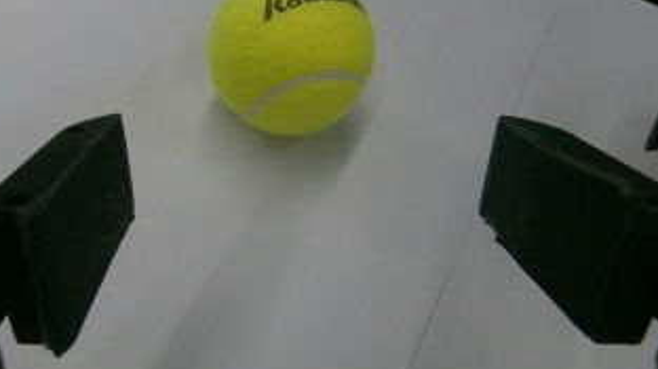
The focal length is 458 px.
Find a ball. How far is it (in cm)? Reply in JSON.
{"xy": [292, 47], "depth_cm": 15.8}
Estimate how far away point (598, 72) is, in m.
0.264
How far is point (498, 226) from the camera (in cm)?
9.7
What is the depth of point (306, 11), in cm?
15.8
